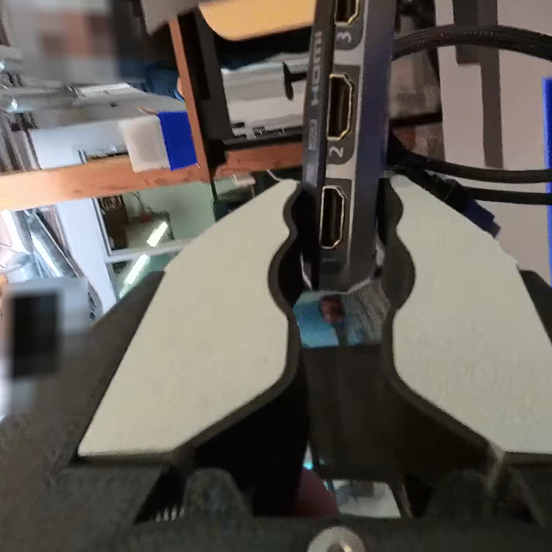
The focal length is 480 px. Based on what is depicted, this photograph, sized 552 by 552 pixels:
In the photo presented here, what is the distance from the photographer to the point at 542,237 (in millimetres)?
488

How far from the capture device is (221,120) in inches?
69.11

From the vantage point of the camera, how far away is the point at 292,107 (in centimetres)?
398.8

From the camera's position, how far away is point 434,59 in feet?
6.93

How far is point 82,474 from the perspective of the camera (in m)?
0.07

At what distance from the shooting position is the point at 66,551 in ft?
0.20

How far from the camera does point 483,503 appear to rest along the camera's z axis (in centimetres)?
5.7

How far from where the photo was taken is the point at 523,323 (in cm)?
7.7

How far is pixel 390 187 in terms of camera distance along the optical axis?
0.368 ft
